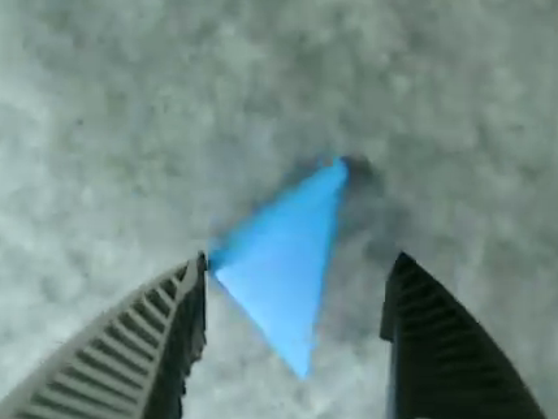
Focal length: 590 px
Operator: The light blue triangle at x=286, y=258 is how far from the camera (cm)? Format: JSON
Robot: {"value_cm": 11.9}
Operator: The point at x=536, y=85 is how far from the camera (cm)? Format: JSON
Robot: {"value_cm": 11.4}
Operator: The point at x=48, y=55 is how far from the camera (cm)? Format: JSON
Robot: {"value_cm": 10.9}
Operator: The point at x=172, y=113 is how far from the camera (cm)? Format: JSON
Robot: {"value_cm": 11.5}
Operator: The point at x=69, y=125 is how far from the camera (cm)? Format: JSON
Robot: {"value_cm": 11.5}
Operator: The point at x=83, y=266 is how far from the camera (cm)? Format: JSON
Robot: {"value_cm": 12.9}
